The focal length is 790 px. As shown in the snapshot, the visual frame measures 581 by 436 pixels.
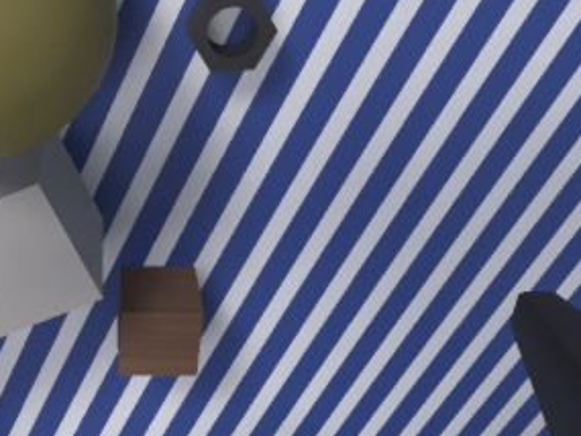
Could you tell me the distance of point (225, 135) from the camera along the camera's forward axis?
21.5 cm

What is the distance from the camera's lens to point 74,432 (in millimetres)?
259

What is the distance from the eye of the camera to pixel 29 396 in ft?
0.81

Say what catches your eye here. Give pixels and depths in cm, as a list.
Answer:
- nut [239,49]: 19.8 cm
- block [160,322]: 21.5 cm

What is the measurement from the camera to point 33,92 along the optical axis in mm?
140

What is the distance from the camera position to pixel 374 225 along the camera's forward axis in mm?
240

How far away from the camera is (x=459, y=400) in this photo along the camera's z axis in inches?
11.21

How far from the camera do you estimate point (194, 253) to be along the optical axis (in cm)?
23.3

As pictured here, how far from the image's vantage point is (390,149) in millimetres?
228
